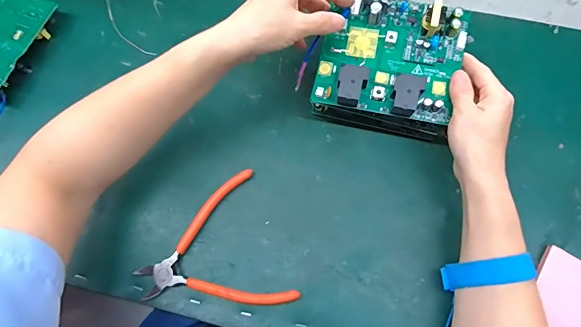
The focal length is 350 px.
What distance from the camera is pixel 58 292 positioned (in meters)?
0.255

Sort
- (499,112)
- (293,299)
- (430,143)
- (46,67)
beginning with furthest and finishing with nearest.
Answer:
(46,67)
(430,143)
(293,299)
(499,112)

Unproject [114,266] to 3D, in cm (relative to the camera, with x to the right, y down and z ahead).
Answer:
(-17.0, 10.0, 34.4)

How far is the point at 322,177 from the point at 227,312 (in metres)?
0.158

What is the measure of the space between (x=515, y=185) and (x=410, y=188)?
4.14 inches

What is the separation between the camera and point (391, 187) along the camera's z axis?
0.355 m

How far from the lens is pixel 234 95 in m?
0.395

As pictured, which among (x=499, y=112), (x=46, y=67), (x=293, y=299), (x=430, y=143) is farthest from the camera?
(x=46, y=67)

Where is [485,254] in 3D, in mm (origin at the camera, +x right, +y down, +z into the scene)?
(154, 72, 277)

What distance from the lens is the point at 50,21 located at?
1.373 ft

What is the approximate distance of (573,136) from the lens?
361 mm

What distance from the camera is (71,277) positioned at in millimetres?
341

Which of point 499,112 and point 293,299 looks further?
point 293,299

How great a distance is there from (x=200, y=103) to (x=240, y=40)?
136 mm

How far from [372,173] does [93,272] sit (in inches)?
11.47

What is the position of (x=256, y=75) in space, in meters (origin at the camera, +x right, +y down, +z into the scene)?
(-0.038, -0.100, 0.401)

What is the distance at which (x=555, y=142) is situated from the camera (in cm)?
36.1

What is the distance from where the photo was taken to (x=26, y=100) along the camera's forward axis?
403 millimetres

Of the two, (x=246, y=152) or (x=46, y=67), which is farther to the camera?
(x=46, y=67)

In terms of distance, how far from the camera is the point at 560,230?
1.095 feet

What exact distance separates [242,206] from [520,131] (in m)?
0.301

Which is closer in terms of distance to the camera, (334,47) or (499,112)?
(499,112)

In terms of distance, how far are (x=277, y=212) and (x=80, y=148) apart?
180mm
